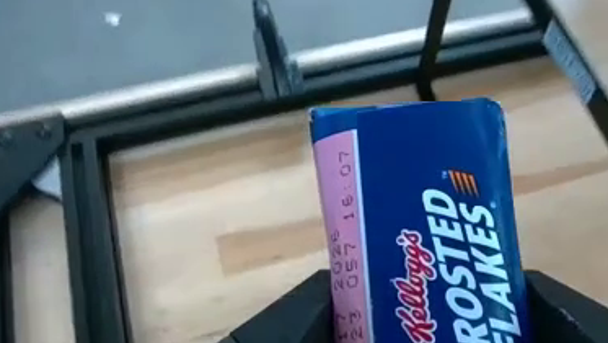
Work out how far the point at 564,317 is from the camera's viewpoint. About 7.6 cm from the camera.
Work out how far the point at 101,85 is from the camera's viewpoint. About 145.8 cm from the camera.
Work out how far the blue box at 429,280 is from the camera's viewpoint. About 9.0 cm from the camera.
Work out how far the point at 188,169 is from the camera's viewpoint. About 32.8 cm from the camera.
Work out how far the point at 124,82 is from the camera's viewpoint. About 146.1 cm from the camera.
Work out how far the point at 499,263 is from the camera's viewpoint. About 8.9 cm from the camera.
